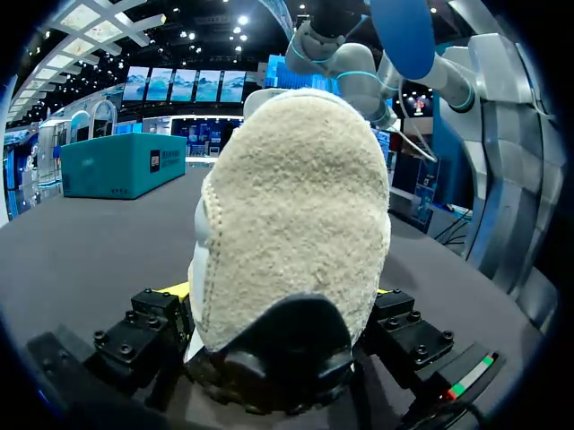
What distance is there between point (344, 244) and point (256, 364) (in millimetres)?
42

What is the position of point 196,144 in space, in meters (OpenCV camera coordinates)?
(-2.302, -1.907, 4.578)

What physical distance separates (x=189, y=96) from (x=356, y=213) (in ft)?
19.426

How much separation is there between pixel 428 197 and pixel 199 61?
6.229m

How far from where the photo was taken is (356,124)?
5.1cm

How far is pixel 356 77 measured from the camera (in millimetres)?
306

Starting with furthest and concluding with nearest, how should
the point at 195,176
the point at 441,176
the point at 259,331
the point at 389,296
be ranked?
the point at 441,176 → the point at 195,176 → the point at 389,296 → the point at 259,331

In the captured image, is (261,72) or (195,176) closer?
(195,176)

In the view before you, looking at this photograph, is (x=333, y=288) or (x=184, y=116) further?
(x=184, y=116)

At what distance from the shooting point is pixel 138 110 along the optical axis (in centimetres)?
393.5

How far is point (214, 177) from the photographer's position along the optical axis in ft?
0.167

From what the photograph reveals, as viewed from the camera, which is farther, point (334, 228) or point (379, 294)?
point (379, 294)

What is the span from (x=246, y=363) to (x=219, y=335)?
11 millimetres

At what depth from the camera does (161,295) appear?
0.065m

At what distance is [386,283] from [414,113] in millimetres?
4605

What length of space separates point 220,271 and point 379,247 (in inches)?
1.82

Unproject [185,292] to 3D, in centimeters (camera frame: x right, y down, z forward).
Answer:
(-4.6, 3.8, 7.8)

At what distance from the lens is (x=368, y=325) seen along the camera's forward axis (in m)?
0.068

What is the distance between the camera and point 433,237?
0.854 metres

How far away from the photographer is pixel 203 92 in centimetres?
420.4

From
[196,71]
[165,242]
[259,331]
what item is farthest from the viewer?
[196,71]

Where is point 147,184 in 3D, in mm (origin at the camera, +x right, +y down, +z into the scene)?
(-309, -70, 357)

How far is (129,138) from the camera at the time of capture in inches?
10.26
